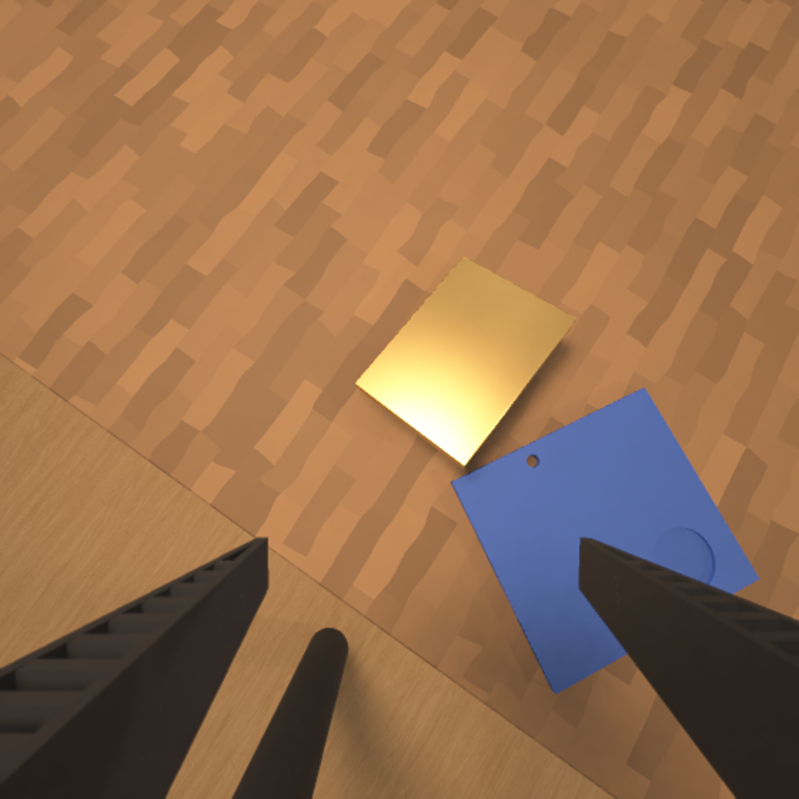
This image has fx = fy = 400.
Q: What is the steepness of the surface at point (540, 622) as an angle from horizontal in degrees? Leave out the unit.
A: 0
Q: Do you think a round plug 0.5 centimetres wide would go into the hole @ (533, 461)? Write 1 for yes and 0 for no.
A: 1
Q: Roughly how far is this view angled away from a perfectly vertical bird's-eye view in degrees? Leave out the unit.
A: 11
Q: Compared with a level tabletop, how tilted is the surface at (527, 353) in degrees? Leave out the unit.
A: 12
